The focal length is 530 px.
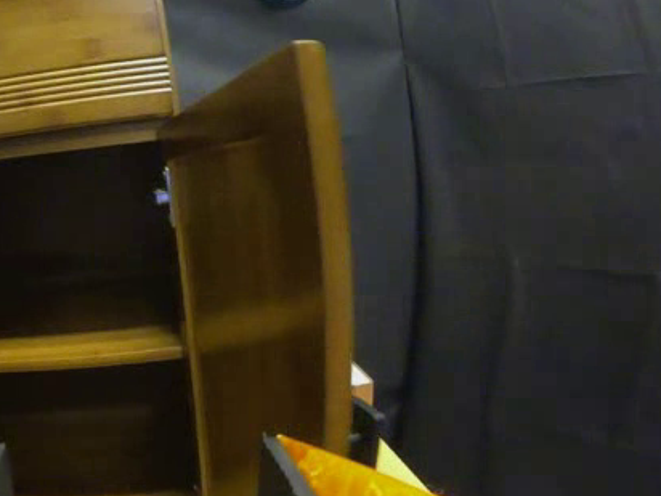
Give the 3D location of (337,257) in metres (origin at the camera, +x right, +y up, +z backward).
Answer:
(0.003, -0.004, -0.173)

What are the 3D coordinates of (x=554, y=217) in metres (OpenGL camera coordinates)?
(0.437, 0.055, -0.923)

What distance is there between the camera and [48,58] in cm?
36.0

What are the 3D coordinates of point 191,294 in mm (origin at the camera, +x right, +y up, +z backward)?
(-109, -43, -399)

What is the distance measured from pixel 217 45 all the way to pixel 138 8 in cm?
61.8

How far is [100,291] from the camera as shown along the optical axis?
0.66 meters

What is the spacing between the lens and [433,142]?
3.709ft

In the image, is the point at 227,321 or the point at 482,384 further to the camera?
the point at 482,384

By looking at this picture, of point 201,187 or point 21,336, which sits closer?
point 201,187

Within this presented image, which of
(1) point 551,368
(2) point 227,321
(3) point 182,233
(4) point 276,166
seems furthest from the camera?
(1) point 551,368

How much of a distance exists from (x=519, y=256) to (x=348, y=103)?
50.8 cm

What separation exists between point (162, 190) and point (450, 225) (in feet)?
2.66

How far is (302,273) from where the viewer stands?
0.623 ft

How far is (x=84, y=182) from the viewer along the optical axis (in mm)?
743

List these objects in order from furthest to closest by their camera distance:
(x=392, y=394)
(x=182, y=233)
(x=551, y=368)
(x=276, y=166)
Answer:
(x=392, y=394)
(x=551, y=368)
(x=182, y=233)
(x=276, y=166)

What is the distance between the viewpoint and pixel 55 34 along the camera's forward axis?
359 mm

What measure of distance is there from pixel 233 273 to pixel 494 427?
955 mm

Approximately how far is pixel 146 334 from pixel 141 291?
189 millimetres

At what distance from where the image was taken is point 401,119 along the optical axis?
1.16m

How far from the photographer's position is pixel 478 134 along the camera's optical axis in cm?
103.8

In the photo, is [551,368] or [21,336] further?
[551,368]

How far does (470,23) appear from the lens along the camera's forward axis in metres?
1.01

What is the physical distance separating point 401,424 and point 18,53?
1197 mm
